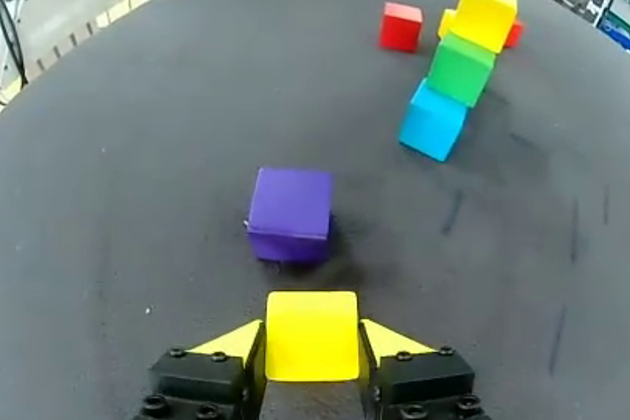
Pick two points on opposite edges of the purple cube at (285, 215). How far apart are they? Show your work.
Physical span: about 3.0 cm
Edges: (251, 213), (330, 218)
Apparent span = sqrt((330 - 251)^2 + (218 - 213)^2) = 79 px
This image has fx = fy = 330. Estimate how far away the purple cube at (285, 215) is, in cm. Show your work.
Depth = focal length * physical span / apparent span = 330 * 3.0 / 79 = 12.5 cm
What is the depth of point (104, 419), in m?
0.097
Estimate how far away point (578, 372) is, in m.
0.112
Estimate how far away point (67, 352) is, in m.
0.109
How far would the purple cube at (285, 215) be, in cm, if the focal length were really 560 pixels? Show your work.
Depth = focal length * physical span / apparent span = 560 * 3.0 / 79 = 21.3 cm
